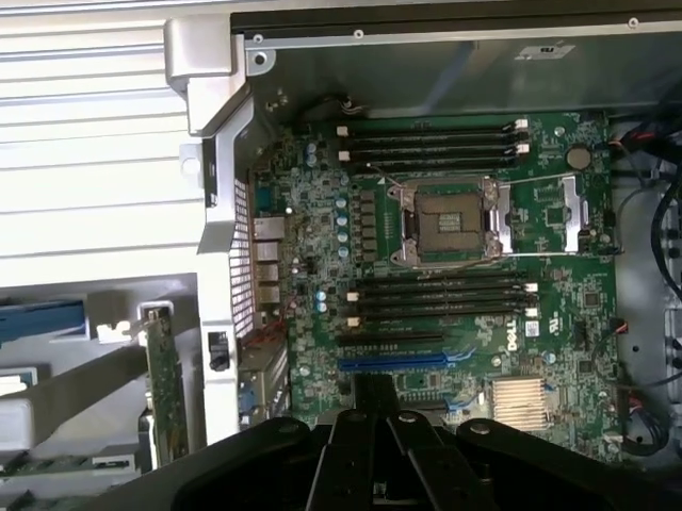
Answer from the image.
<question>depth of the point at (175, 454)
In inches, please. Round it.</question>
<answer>Looks like 13 inches.</answer>
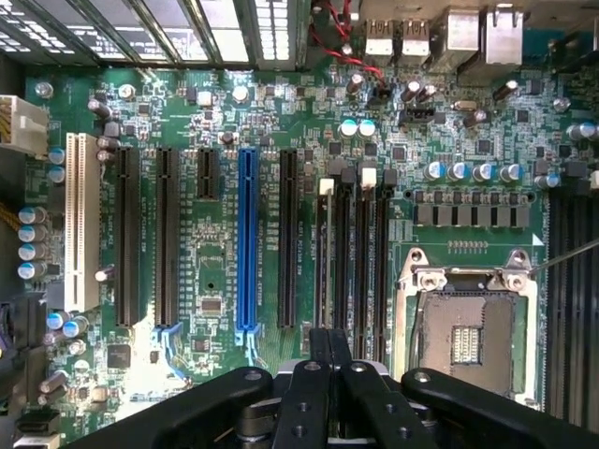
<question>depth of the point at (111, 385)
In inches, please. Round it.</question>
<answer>Looks like 7 inches.</answer>
